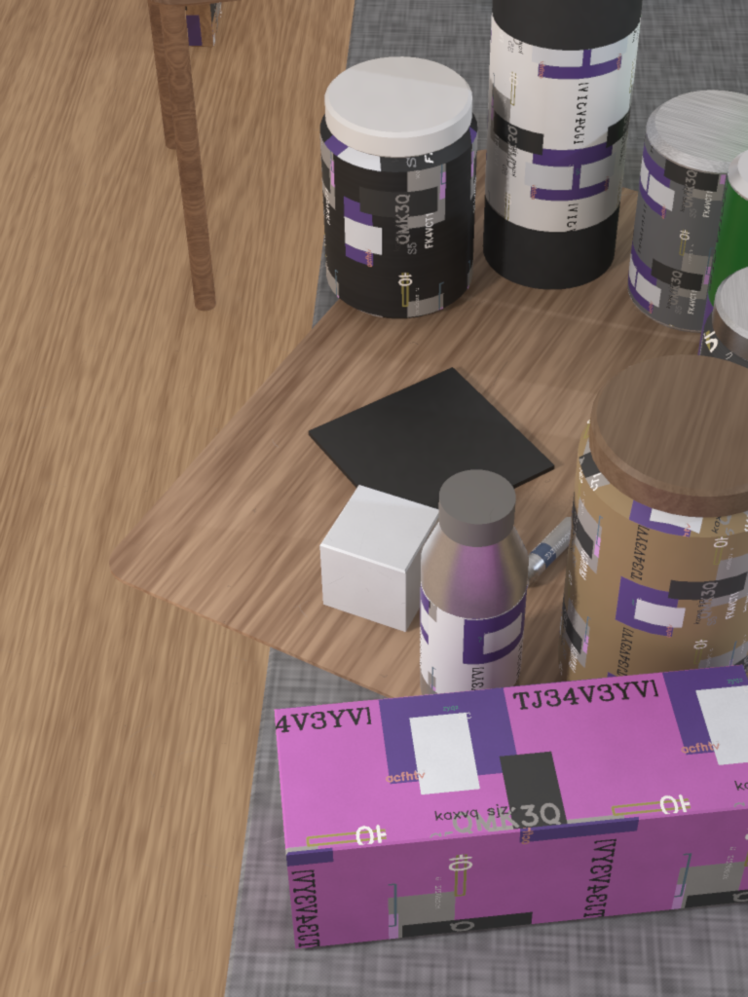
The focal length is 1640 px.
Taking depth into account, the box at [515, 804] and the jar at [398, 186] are 0.360 metres apart.
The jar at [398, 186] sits 0.835 metres from the camera.
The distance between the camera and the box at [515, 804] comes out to 0.601 metres.
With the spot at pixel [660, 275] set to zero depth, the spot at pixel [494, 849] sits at -0.271 metres.
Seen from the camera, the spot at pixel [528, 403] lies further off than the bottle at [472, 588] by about 0.205 metres.
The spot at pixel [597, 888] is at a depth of 0.627 metres.
